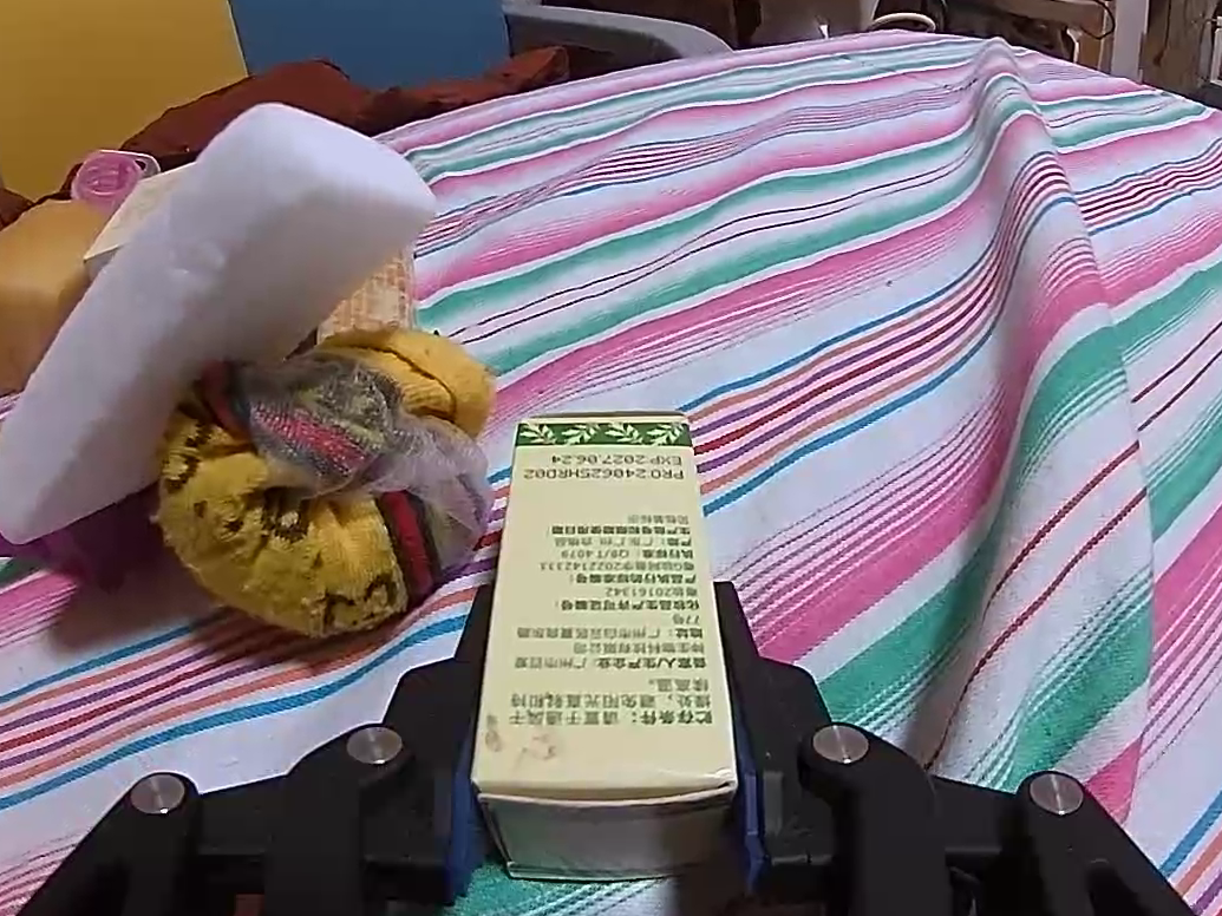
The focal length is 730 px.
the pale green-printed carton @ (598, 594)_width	3.0 cm
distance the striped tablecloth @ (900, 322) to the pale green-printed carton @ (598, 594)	14.5 cm
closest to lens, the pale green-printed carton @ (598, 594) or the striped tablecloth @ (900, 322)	the pale green-printed carton
